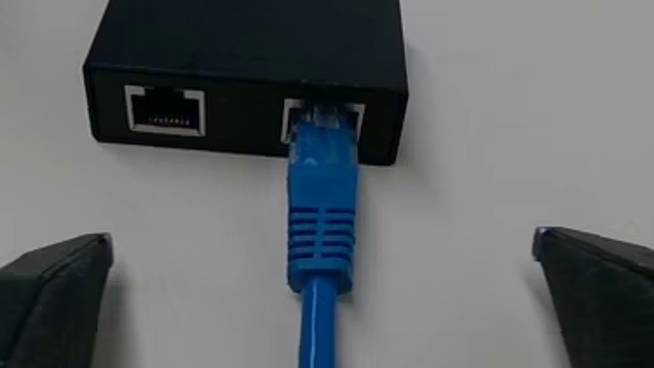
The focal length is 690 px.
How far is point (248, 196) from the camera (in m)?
0.121
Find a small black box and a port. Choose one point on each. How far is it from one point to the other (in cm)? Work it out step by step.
Small black box: at (224, 35), depth: about 12.3 cm
Port: at (173, 112), depth: about 12.1 cm
Gap across the image: about 1.6 cm
Depth gap = 12.3 - 12.1 = 0.2 cm
Straight-line distance = sqrt(gap across the image^2 + depth gap^2) = sqrt(1.6^2 + 0.2^2) = 1.6 cm
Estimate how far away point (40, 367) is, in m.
0.071
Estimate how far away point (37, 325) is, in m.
0.070
